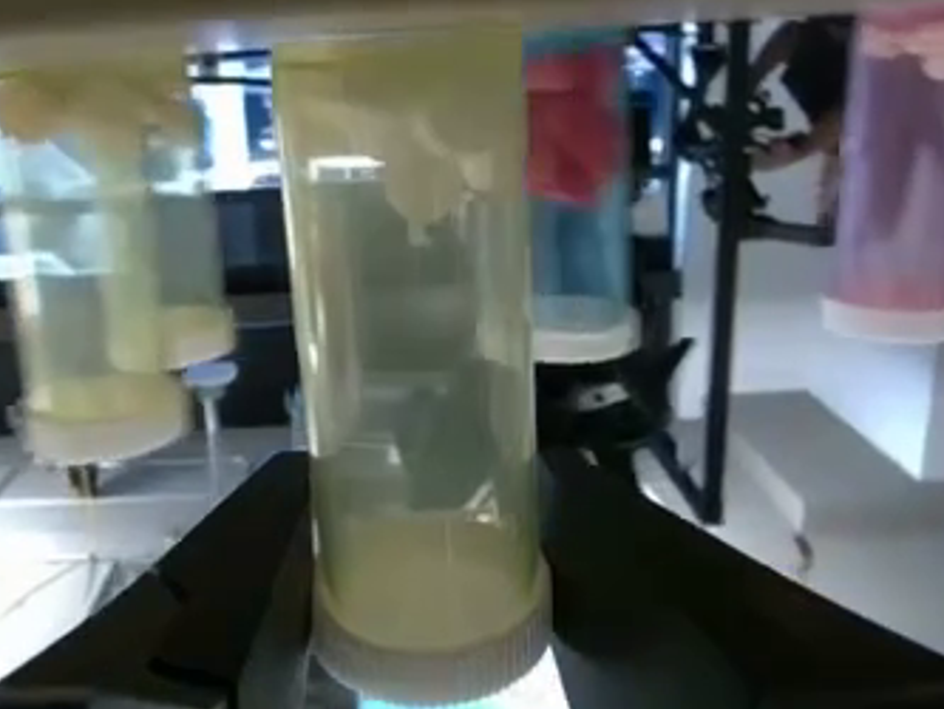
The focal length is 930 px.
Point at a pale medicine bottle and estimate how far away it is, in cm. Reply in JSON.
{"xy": [406, 378], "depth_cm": 8.9}
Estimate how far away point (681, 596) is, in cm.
7.4
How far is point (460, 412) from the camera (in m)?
0.09
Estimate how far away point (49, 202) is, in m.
0.15
